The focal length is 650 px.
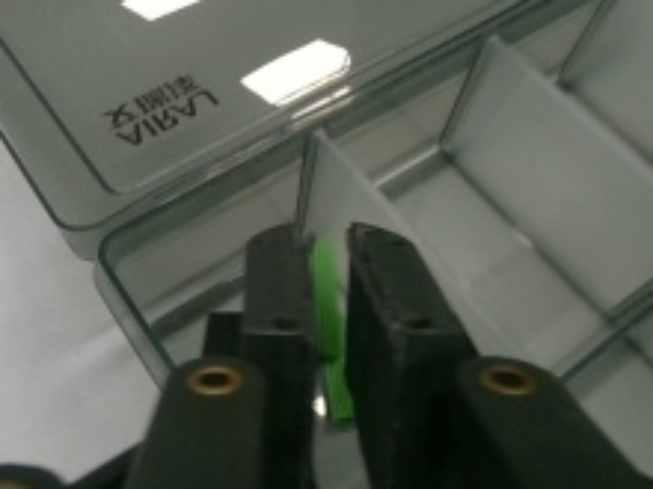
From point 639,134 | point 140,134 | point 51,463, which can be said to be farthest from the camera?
point 639,134

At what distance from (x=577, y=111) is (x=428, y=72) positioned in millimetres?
32

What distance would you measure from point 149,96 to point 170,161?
0.02 meters

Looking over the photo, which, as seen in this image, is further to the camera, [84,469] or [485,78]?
[485,78]

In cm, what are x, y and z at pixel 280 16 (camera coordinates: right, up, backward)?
(-1.4, 6.9, -19.3)

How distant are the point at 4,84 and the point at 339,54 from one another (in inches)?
3.64

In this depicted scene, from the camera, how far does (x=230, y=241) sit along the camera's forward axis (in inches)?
5.98

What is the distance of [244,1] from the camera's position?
0.638 feet

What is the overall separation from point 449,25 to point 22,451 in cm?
16.4

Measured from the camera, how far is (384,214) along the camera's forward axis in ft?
0.40

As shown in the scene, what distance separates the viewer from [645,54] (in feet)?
0.58

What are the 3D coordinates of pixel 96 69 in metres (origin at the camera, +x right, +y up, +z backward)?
(-0.063, 0.048, -0.169)

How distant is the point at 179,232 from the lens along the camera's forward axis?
0.436 ft

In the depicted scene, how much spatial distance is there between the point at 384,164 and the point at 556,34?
59 millimetres

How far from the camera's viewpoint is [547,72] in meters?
0.19

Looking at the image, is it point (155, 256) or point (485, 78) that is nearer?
point (155, 256)

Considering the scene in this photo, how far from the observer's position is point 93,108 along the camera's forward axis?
15.8cm

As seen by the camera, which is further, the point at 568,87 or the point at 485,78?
the point at 568,87

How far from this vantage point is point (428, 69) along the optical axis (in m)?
0.15

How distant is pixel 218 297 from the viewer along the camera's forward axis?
0.495 feet

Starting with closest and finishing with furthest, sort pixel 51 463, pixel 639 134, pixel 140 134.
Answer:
pixel 51 463
pixel 140 134
pixel 639 134

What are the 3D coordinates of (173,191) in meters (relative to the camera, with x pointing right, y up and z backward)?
(-0.030, 0.010, -0.124)

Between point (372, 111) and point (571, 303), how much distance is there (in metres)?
0.07
